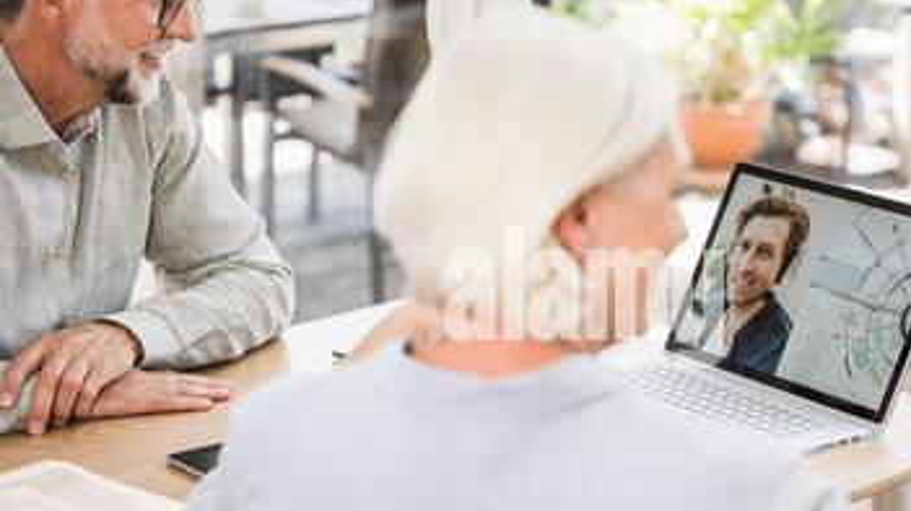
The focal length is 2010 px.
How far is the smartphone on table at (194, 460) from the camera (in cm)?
202.4
